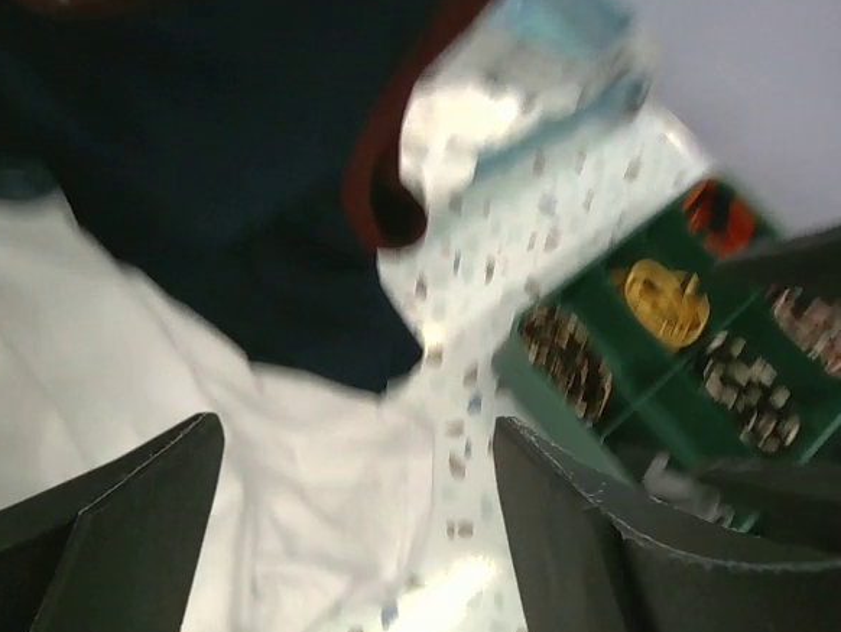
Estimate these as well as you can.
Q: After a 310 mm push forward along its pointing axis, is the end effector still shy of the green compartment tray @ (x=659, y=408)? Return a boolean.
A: false
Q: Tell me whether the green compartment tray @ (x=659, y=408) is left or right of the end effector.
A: right
